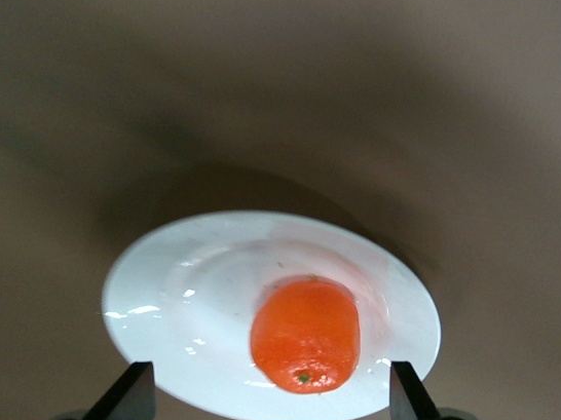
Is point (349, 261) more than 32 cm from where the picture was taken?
no

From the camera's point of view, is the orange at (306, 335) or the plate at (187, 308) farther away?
The plate is more distant.

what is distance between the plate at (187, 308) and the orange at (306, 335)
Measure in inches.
Best guess: 4.1 in.

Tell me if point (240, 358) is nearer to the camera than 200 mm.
no

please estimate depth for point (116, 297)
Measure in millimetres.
Looks like 268 mm.

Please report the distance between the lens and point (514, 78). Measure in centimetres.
Somewhere near 18.5 cm.

